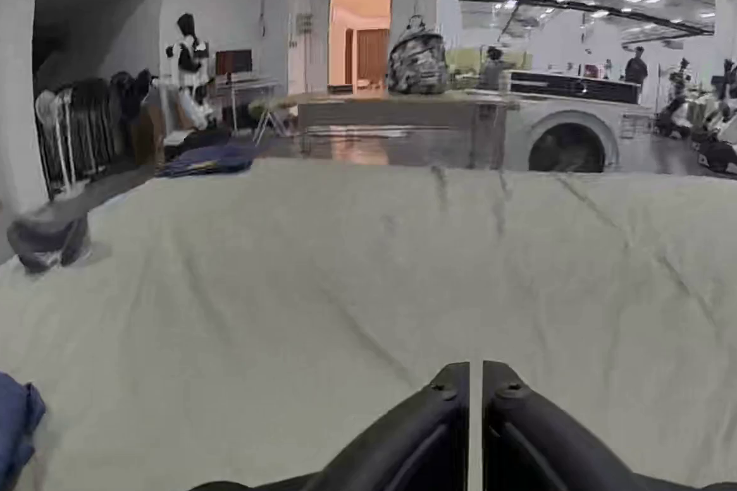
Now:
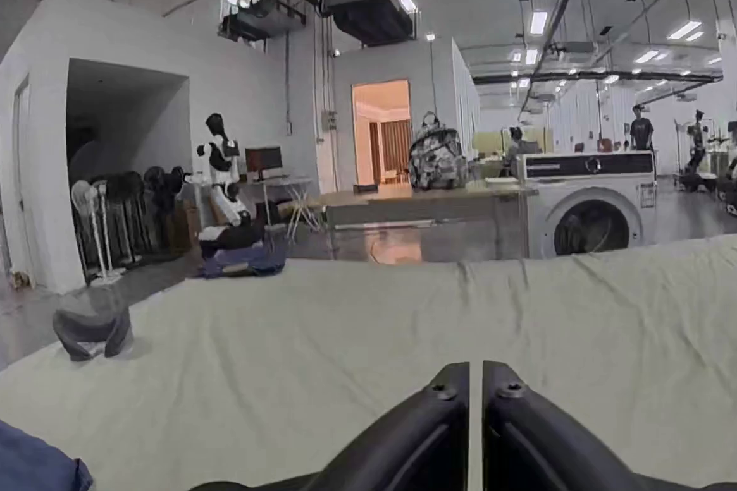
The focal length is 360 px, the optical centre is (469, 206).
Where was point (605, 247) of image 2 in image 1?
[581, 170]
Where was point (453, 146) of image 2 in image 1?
[437, 51]
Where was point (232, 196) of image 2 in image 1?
[199, 100]
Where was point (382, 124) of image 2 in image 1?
[358, 32]
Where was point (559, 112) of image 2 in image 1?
[541, 38]
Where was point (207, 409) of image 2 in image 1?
[168, 315]
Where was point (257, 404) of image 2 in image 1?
[222, 307]
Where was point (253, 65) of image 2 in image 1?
out of view
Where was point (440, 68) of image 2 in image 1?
out of view
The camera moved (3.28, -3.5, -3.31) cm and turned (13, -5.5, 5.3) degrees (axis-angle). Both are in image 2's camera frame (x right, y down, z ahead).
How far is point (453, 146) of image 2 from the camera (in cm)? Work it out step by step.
Same point in image 1: (437, 51)
Lens distortion: too large to triangulate
Estimated depth ~ 149.6 cm
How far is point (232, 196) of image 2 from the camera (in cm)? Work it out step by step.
Same point in image 1: (199, 100)
Lens distortion: too large to triangulate
Estimated depth ~ 329.1 cm
